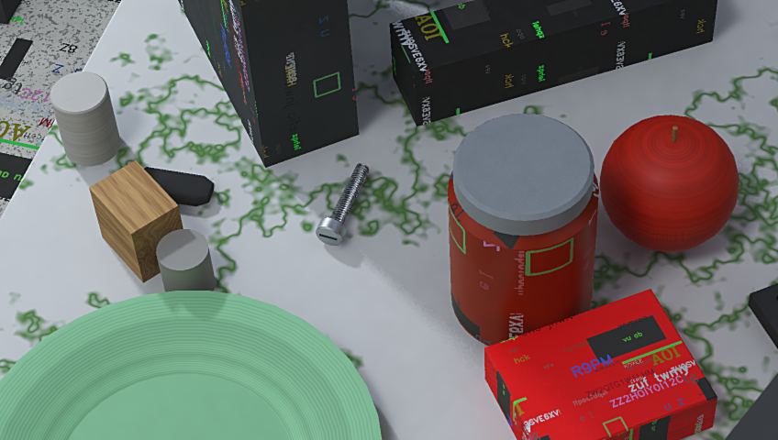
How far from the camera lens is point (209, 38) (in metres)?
1.053

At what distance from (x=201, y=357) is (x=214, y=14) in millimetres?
195

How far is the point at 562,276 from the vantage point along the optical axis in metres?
0.894

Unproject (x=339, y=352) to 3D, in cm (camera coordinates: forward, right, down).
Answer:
(92.9, -2.5, 6.6)

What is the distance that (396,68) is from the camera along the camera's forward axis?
1049 mm

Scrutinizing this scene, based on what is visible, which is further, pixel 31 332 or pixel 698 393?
pixel 31 332

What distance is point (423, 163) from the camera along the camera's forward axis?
102.6cm

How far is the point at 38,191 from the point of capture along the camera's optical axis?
3.367 ft

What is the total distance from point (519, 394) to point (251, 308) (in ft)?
0.489

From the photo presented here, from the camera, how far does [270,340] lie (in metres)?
0.940

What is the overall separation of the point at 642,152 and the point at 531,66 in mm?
119

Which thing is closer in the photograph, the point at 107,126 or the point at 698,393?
the point at 698,393

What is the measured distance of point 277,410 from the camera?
922 mm

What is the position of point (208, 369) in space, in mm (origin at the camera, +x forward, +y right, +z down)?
(939, -91, 76)

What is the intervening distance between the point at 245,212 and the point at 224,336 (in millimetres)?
92

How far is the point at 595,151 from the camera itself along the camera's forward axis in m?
1.025

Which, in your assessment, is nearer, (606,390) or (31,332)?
(606,390)
